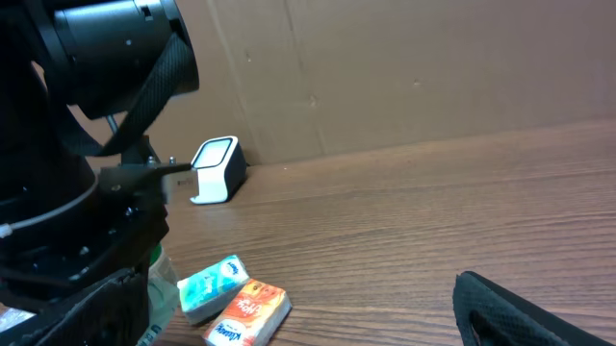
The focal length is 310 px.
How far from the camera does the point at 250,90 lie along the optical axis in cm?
63.3

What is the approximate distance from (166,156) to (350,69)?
0.491m

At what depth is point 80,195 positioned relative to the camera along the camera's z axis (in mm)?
165

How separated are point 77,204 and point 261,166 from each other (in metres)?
0.540

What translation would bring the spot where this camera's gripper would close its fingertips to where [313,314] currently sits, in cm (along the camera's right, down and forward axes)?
(0.8, 10.8, 21.5)

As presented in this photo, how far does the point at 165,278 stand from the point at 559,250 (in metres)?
0.420

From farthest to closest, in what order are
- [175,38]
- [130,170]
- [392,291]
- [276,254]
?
[276,254], [392,291], [130,170], [175,38]

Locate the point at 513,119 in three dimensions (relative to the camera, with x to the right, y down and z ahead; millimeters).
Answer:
(367, -92, 546)

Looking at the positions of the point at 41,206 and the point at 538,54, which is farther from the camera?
the point at 538,54

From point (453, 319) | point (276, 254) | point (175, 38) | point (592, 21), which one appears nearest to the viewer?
point (175, 38)

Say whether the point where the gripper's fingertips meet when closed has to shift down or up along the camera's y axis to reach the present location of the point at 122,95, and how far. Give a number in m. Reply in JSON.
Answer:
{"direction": "up", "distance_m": 0.072}

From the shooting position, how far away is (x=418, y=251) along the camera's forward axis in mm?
350

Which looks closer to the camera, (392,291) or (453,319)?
(453,319)

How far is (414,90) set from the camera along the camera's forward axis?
0.561 metres

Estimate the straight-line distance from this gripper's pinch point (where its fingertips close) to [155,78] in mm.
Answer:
123

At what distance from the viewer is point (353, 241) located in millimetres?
394

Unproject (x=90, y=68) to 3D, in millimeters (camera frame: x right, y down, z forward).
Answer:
(-97, -47, 140)

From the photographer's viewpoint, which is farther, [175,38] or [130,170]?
[130,170]

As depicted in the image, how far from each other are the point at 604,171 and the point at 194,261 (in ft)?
1.815

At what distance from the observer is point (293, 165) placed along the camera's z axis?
65.9cm

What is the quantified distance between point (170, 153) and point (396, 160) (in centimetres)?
53.2

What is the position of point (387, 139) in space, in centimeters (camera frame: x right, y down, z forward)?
(16.2, -6.3, 61.5)

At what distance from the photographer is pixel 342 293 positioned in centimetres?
32.4

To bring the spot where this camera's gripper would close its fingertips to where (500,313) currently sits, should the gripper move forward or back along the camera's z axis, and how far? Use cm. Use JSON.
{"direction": "back", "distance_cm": 2.2}

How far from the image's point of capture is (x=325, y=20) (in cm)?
53.9

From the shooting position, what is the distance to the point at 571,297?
0.852ft

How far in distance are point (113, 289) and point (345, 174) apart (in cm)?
49.9
